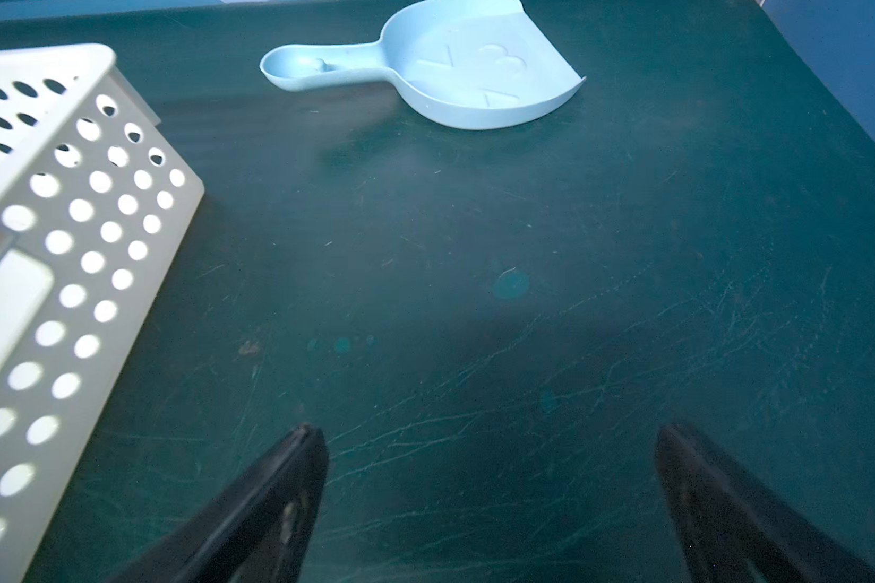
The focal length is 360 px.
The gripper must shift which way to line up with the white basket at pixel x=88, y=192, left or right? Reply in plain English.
The white basket at pixel x=88, y=192? left.
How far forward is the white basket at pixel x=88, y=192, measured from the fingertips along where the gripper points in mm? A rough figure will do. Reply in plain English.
Looks like 79 mm.
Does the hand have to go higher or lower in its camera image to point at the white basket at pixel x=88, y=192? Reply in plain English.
Up, in the image.
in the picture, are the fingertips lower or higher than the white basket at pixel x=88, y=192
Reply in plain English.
The fingertips are lower in the picture.
